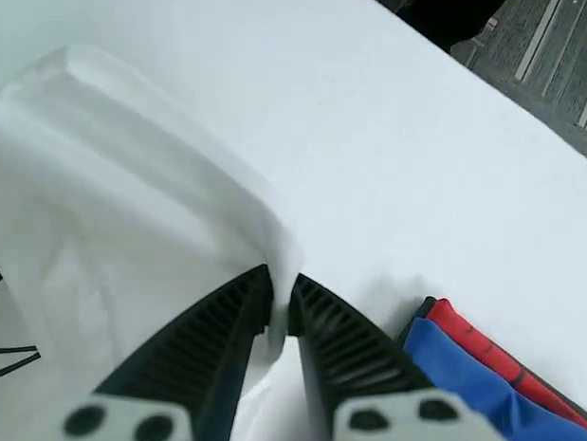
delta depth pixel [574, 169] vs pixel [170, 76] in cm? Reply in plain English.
The front-to-back separation from pixel [170, 76] back to pixel [574, 169] is 4.6 cm.

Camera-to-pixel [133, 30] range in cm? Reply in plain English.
As far as I can tell, pixel [133, 30] is 24.5 cm from the camera.

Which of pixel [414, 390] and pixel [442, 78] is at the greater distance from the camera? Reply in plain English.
Of pixel [414, 390] and pixel [442, 78], the one farther from the camera is pixel [442, 78].

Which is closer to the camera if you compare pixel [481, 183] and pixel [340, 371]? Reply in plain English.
Between pixel [481, 183] and pixel [340, 371], the one closer to the camera is pixel [340, 371].

